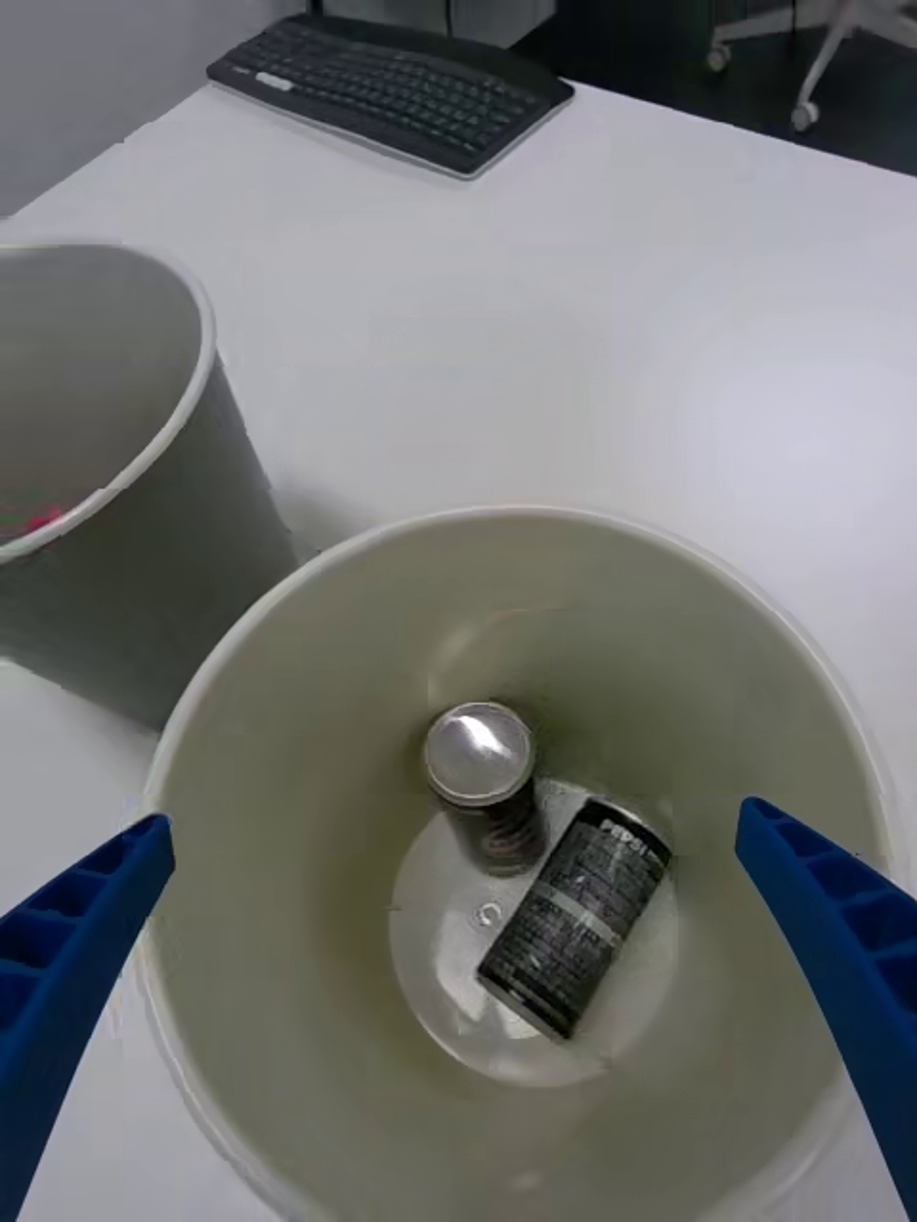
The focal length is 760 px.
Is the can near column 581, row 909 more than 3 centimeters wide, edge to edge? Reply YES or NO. YES
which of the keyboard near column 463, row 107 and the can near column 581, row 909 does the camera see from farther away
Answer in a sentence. Of the pair the keyboard near column 463, row 107 and the can near column 581, row 909, the one farther out is the keyboard.
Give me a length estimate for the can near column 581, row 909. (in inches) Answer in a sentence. The overall length of the can near column 581, row 909 works out to 4.2 inches.
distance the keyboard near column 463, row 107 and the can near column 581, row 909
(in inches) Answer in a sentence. Going straight from the keyboard near column 463, row 107 to the can near column 581, row 909 covers 31.0 inches.
